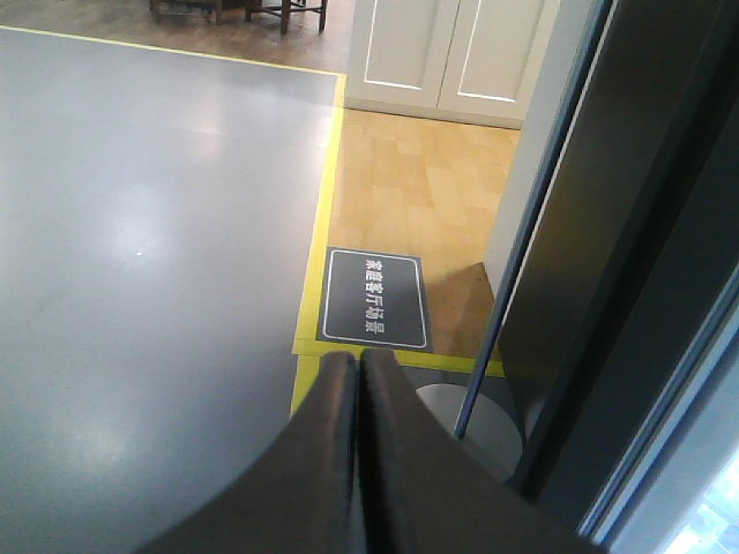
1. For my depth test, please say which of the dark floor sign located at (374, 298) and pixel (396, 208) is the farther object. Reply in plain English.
My answer is pixel (396, 208).
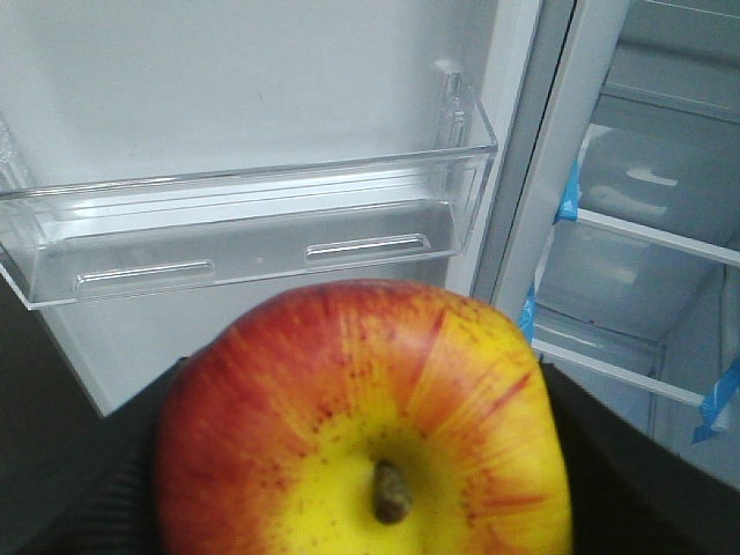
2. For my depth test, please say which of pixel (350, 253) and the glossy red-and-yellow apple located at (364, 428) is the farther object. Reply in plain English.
My answer is pixel (350, 253).
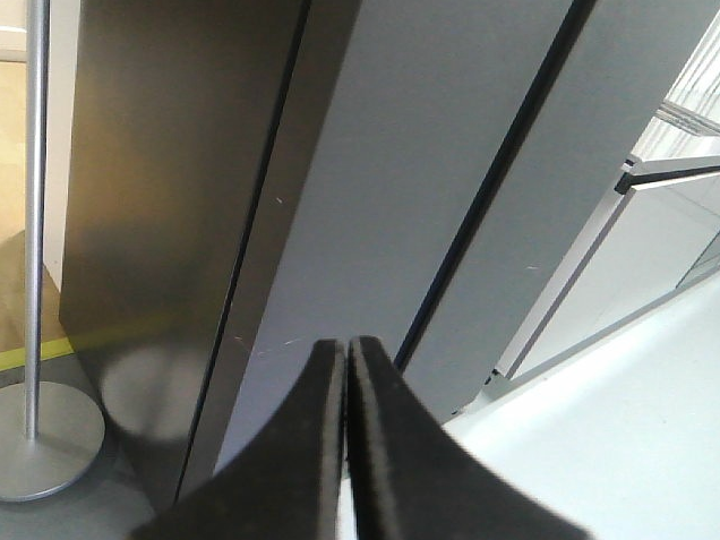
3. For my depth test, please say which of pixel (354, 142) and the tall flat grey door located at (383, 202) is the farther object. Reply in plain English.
My answer is the tall flat grey door located at (383, 202).
